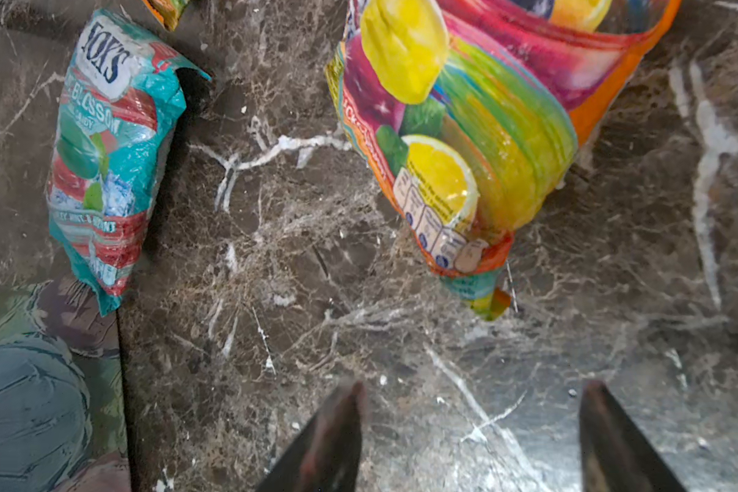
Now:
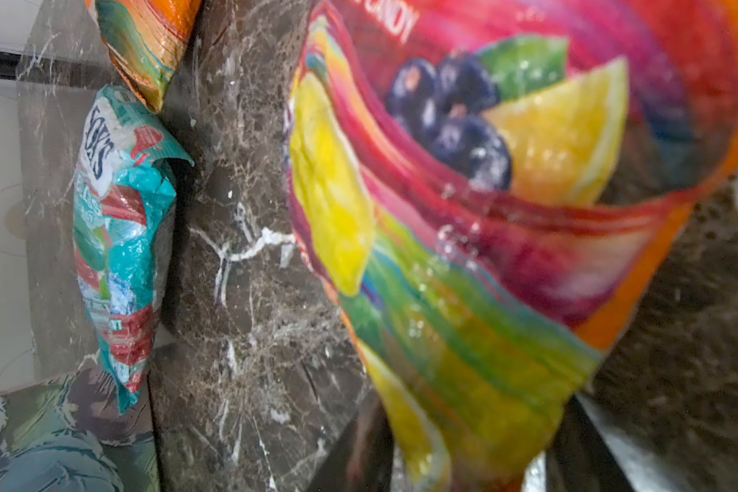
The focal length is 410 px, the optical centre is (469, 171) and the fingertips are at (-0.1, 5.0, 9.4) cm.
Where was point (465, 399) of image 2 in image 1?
[496, 153]
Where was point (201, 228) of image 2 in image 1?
[204, 144]
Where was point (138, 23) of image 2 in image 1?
out of view
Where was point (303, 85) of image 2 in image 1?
out of view
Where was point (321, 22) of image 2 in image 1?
out of view
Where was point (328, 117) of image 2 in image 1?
out of view
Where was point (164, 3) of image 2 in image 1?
out of view
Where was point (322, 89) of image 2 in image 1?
out of view
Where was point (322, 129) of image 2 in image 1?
out of view
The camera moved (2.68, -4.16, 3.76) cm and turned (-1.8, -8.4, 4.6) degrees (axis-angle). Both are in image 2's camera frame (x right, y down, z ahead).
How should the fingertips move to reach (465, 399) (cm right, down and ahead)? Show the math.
Match in image 1: (496, 153)
Lens distortion: small
Corrected for the turn = (496, 153) rotated by (1.8, 8.4, -4.6) degrees = (555, 135)
Shift in y = 135 − 399 = -264 px
Pixels from centre = 135 − 171 = -36 px
Depth = (focal length × move down − pixels from centre × move ahead) ÷ shift = (410 × (-4.16) − (-36) × 3.76) ÷ (-264) = (-1705.6 − (-135.36)) ÷ (-264) = -1570.24 ÷ (-264) = 5.9 cm
Right of the camera ≈ -0.1 cm
Down from the camera ≈ 3.1 cm
From the fingertips = (right, down, depth) − fingertips = (-0.1, 3.1, 5.9) − (-0.1, 5.0, 9.4) = (0.0, -1.9, -3.5) cm
Between the fingers? no
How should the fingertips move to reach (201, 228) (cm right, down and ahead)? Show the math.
Match in image 1: (204, 144)
Lens distortion: small
Corrected for the turn = (204, 144) rotated by (1.8, 8.4, -4.6) degrees = (280, 151)
Shift in x = 280 − 201 = 79 px
Pixels from centre = 280 − 469 = -189 px
Depth = (focal length × move right − pixels from centre × move ahead) ÷ shift = (410 × 2.68 − (-189) × 3.76) ÷ 79 = (1098.8 − (-710.64)) ÷ 79 = 1809.44 ÷ 79 = 22.9 cm
Right of the camera ≈ -15.0 cm
Down from the camera ≈ 3.0 cm
From the fingertips = (right, down, depth) − fingertips = (-15.0, 3.0, 22.9) − (-0.1, 5.0, 9.4) = (-14.9, -2.0, 13.5) cm
Between the fingers? no
